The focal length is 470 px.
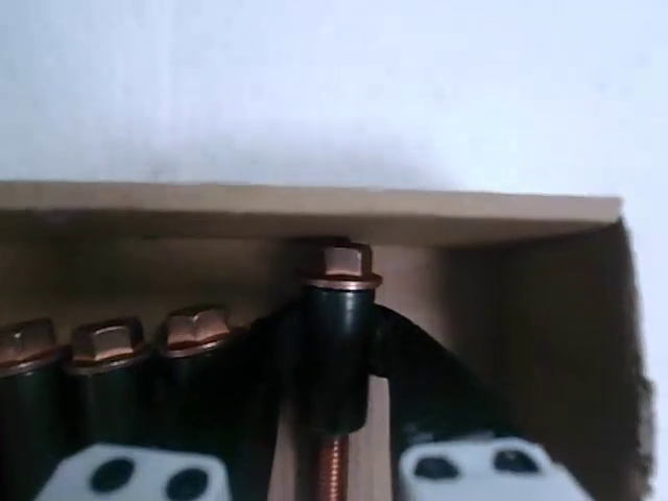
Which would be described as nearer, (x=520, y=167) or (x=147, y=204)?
(x=147, y=204)

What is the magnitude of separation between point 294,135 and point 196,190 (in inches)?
1.96

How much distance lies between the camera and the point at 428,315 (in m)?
0.137

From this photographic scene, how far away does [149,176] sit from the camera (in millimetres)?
124

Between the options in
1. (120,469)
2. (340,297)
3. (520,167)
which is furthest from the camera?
(520,167)

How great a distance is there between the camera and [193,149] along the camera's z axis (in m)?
0.126

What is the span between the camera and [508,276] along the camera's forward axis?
0.444 feet

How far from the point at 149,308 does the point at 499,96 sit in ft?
0.371

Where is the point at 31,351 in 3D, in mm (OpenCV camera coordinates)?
(-68, 24, 109)

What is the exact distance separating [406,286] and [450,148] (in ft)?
0.134

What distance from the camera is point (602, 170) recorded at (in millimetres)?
138

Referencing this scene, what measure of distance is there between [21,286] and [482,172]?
12.7cm

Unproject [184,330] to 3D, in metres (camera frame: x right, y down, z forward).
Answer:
(-0.034, 0.021, 0.114)

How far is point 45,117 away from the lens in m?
0.122

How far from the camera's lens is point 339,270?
115 millimetres

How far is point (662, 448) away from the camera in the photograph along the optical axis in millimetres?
140

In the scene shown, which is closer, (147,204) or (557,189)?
(147,204)

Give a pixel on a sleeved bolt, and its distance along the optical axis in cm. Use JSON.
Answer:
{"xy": [336, 318], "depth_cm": 11.5}
